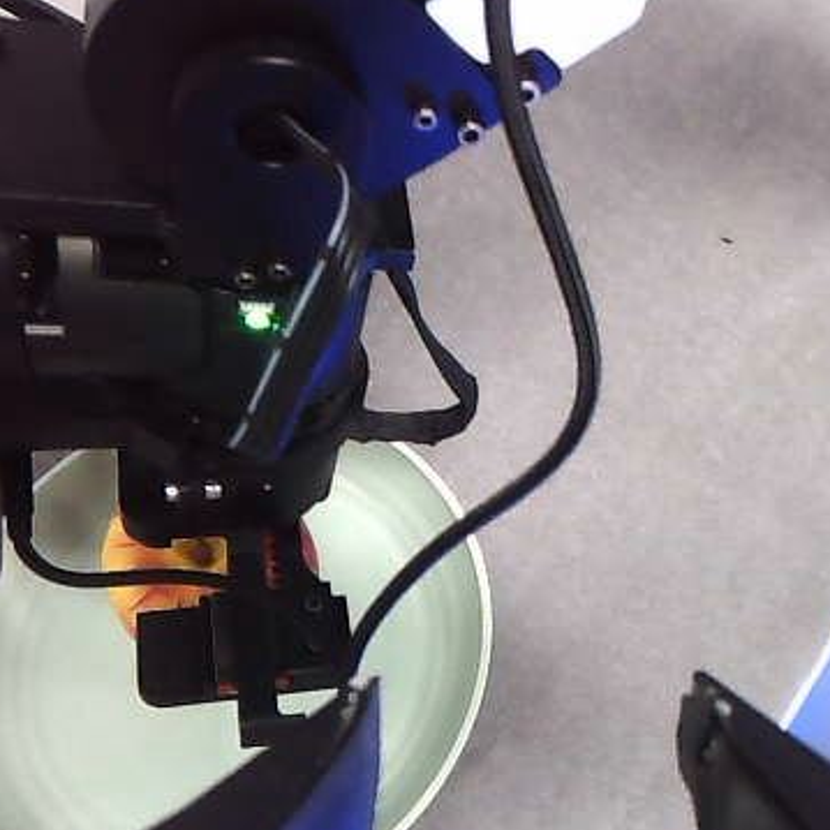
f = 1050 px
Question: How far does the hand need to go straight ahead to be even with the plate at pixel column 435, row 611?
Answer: Something like 0.256 m.

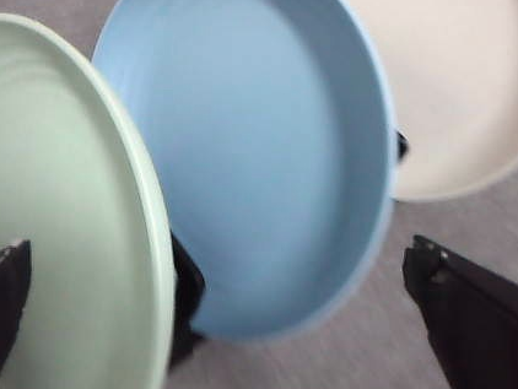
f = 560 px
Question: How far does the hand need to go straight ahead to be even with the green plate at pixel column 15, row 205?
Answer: Something like 0.114 m.

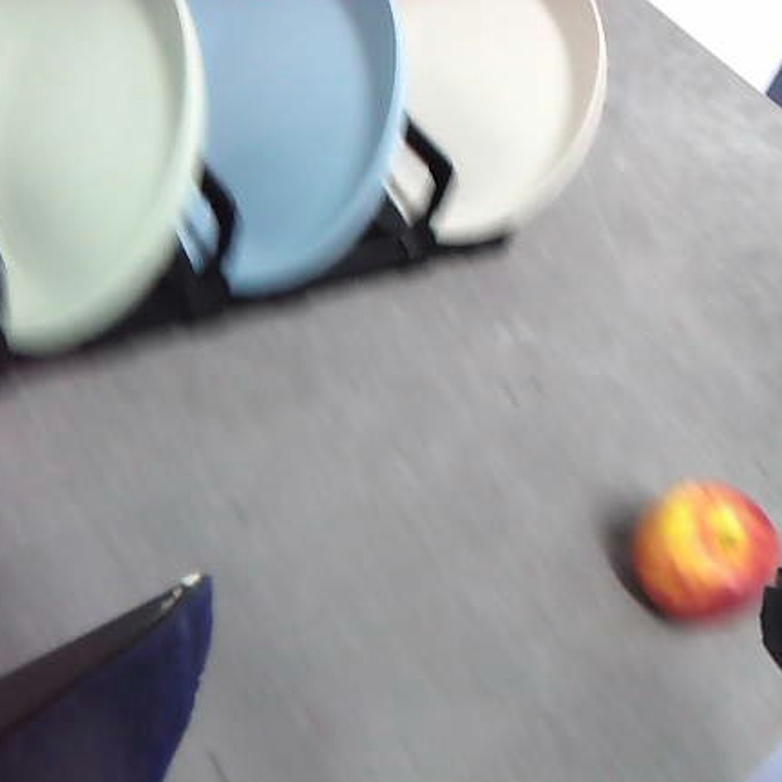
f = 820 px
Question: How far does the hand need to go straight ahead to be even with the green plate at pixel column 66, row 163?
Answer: Something like 0.325 m.

